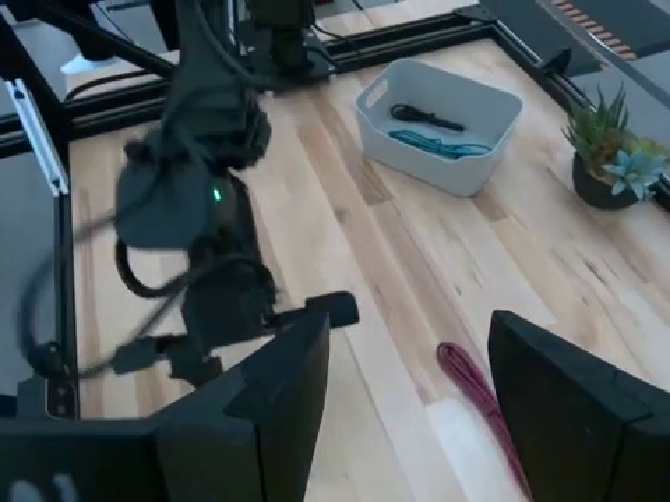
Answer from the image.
<question>What's the range from the camera to pixel 334,324, in cm? No need to be exact.</question>
<answer>36</answer>
<question>How far is pixel 91,255 from pixel 119,109, in cm? No need to be exact.</question>
<answer>27</answer>
<question>Compute the depth of pixel 108,35 in camera coordinates. Measure in cm. No need to be exact.</question>
<answer>62</answer>
<question>the depth at pixel 91,255, in cm? No need to be exact.</question>
<answer>58</answer>
<question>Depth to pixel 119,109, please. Measure in cm. No need to be exact.</question>
<answer>72</answer>
<question>Tell me the distance from the viewpoint to pixel 575,406. Measure in cm. No need to be exact.</question>
<answer>7</answer>
<question>distance from camera to pixel 242,138, in cm? No need to be exact.</question>
<answer>36</answer>
<question>i need the depth for pixel 172,67
Measure in cm. No need to be exact.</question>
<answer>67</answer>
